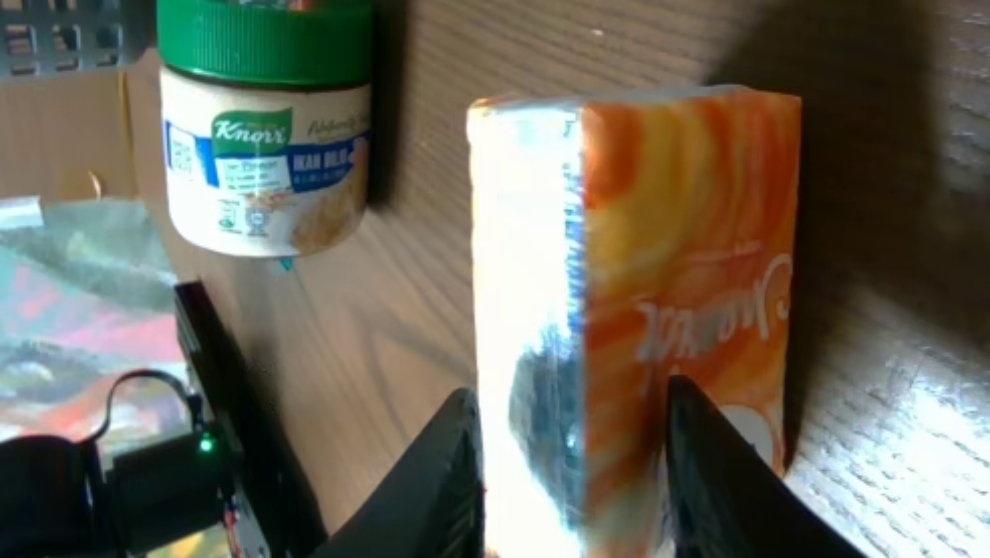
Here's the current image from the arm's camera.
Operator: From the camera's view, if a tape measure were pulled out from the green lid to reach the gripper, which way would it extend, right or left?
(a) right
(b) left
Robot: a
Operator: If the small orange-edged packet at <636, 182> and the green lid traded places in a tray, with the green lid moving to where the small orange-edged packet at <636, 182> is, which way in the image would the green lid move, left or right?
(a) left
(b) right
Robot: b
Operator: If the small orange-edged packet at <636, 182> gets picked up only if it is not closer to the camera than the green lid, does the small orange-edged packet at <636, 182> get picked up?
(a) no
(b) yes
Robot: a
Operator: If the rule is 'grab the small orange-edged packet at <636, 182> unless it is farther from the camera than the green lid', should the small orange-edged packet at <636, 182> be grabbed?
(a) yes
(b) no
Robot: a
